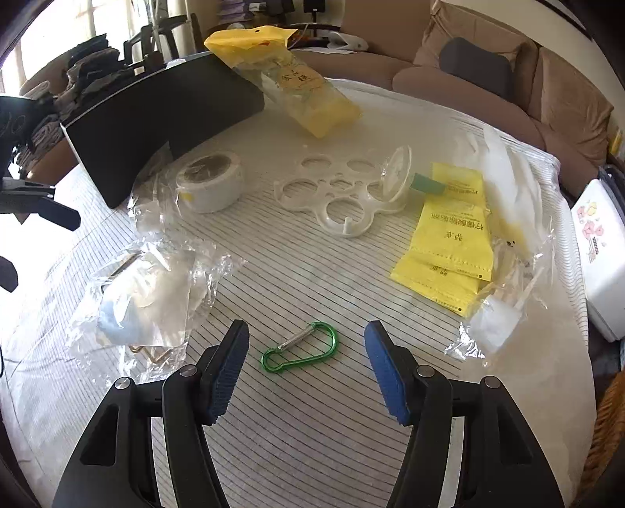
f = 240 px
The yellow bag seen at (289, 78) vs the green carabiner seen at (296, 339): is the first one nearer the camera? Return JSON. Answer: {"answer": false}
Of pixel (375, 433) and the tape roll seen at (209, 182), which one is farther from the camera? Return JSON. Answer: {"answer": "tape roll seen at (209, 182)"}
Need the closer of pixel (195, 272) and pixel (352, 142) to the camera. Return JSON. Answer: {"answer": "pixel (195, 272)"}
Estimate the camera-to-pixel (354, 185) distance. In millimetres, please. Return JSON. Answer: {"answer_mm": 203}
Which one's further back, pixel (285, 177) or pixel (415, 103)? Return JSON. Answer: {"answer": "pixel (415, 103)"}
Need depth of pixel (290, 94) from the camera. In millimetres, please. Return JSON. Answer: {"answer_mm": 232}
